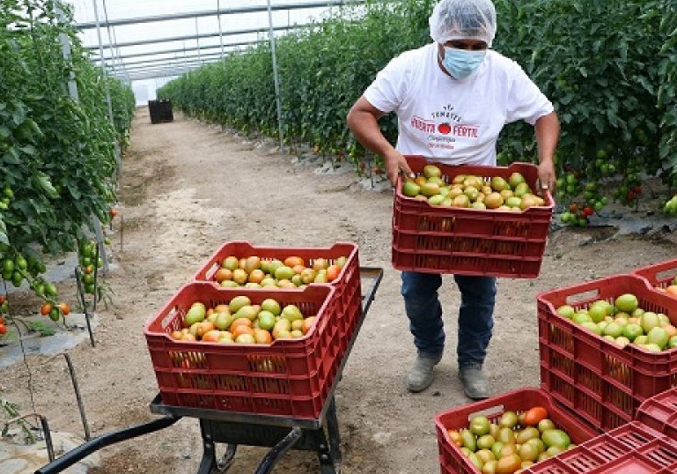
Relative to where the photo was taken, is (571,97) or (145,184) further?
(145,184)

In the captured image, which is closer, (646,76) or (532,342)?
(532,342)

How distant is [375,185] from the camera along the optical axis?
939 centimetres

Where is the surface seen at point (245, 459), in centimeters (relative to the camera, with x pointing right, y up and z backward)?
(-44, -105, -323)

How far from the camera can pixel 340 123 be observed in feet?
32.7

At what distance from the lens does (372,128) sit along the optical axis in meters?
3.25

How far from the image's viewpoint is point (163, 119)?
108 feet

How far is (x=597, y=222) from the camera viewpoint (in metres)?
6.21

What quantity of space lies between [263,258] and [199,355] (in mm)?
992

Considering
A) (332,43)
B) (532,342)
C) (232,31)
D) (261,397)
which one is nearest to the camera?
(261,397)

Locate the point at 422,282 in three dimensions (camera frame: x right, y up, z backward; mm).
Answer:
(423, -229, -3446)

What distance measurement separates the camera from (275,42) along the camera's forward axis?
14055 mm

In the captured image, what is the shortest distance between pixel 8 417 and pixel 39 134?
190cm

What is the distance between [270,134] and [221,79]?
5720mm

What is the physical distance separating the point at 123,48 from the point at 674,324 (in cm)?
2884

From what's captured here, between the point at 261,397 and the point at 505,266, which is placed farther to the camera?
the point at 505,266

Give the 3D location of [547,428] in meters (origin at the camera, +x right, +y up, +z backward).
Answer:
(0.75, -0.69, -2.42)

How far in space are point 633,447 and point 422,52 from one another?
2.08 meters

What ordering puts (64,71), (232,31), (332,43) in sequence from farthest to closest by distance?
(232,31) → (332,43) → (64,71)

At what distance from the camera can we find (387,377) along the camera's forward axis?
3.94 meters

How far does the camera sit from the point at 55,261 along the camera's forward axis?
632 cm

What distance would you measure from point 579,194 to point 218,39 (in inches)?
992

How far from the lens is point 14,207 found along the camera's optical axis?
445cm
